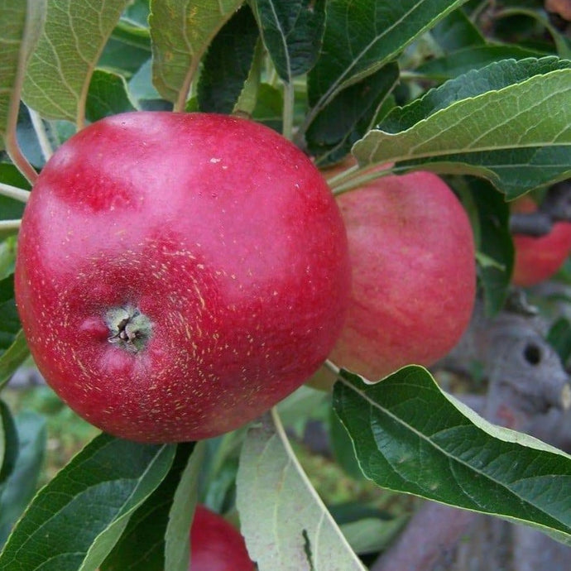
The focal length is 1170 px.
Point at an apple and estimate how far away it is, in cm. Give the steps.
Location: (179, 273)
Endpoints: (45, 375), (315, 169)
Span in the image = √((315 − 45)² + (375 − 169)²) = 340 px
Real span ≈ 7.5 cm
Depth = focal length × real span ÷ span in the image = 1170 × 7.5 ÷ 340 = 25.8 cm
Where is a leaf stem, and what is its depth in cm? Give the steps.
Location: (355, 179)
Endpoints: (329, 186), (391, 169)
Span in the image = √((391 − 329)² + (186 − 169)²) = 64 px
Real span ≈ 1.7 cm
Depth = focal length × real span ÷ span in the image = 1170 × 1.7 ÷ 64 = 31.1 cm
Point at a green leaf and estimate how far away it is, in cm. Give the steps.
Location: (492, 243)
Endpoints: (486, 180), (499, 309)
Span in the image = √((499 − 486)² + (309 − 180)²) = 130 px
Real span ≈ 4.6 cm
Depth = focal length × real span ÷ span in the image = 1170 × 4.6 ÷ 130 = 41.4 cm
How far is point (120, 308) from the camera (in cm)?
25.4
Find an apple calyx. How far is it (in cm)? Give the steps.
Location: (128, 328)
Endpoints: (108, 309), (146, 345)
Span in the image = √((146 − 108)² + (345 − 309)²) = 52 px
Real span ≈ 1.1 cm
Depth = focal length × real span ÷ span in the image = 1170 × 1.1 ÷ 52 = 24.8 cm
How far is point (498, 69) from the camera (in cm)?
28.2
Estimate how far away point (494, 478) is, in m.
0.273
